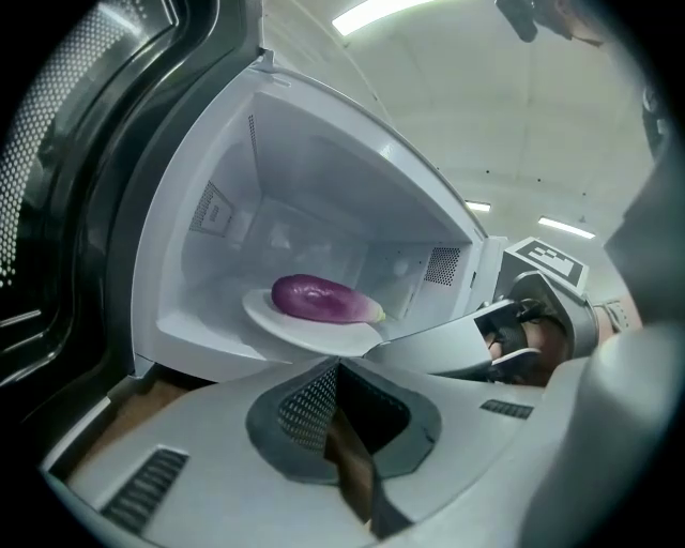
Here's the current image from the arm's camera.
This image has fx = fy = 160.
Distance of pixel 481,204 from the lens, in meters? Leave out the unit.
2.25
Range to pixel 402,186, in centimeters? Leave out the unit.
14
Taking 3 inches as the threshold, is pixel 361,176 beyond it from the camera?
yes
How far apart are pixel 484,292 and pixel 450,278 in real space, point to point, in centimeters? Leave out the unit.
6
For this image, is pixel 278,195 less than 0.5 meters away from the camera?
yes
